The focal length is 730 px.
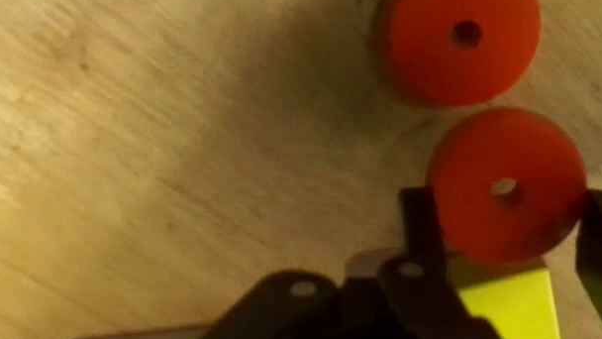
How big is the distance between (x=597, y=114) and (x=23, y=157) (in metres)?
0.148

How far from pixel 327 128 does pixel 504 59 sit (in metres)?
0.052

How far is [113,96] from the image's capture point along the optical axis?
184 mm

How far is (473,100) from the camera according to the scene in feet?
0.518

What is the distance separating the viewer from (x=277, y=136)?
7.42 inches

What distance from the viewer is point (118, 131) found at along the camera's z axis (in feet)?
0.619

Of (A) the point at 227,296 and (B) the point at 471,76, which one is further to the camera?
(A) the point at 227,296

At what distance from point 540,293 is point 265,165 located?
0.081 m

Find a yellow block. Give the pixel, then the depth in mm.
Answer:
[521, 316], 195 mm

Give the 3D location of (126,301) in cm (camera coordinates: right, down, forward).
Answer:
(-4.9, 3.8, 21.6)

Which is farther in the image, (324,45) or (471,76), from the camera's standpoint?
(324,45)

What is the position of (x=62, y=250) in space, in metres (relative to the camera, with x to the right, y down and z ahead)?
(-0.064, 0.022, 0.207)

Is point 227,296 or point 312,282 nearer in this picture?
point 312,282

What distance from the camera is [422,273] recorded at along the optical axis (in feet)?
0.412

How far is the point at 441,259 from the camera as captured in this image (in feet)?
0.432

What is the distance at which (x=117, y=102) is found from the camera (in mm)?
185

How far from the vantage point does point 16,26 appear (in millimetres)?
176

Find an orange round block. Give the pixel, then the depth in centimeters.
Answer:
[500, 143], 15.6 centimeters
